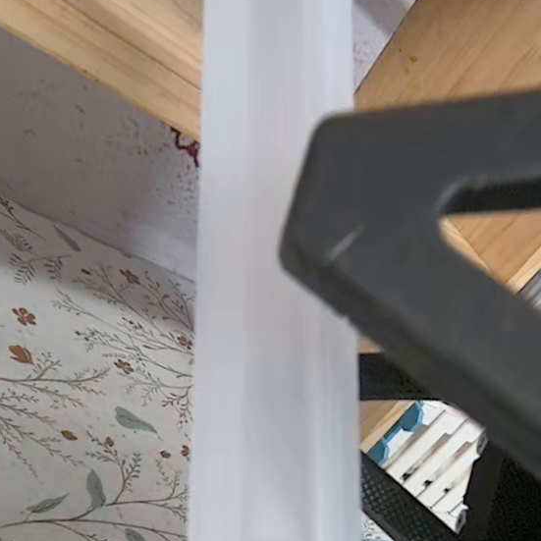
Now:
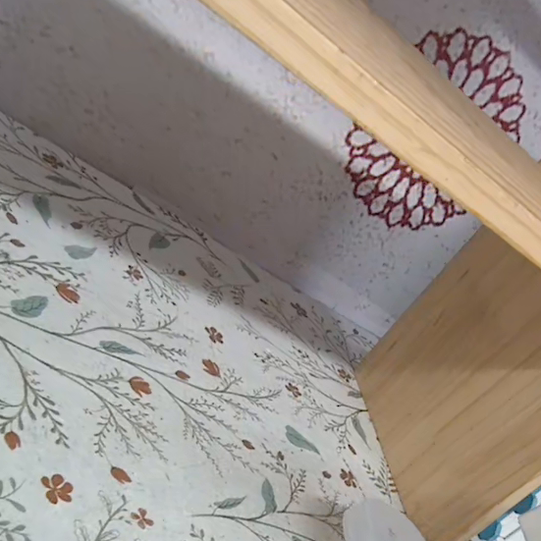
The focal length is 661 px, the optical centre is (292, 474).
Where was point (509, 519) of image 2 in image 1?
hidden
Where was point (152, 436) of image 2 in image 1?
out of view
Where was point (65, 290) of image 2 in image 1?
out of view
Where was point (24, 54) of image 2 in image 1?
out of view
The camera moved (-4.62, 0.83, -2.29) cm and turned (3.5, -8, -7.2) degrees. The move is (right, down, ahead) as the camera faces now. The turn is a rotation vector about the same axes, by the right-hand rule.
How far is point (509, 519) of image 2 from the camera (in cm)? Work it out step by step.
Match in image 1: hidden, so can't triangulate
Depth by eye ≈ 59.7 cm
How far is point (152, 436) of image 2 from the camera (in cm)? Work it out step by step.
Match in image 1: out of view, so can't triangulate
Depth by eye ≈ 38.0 cm
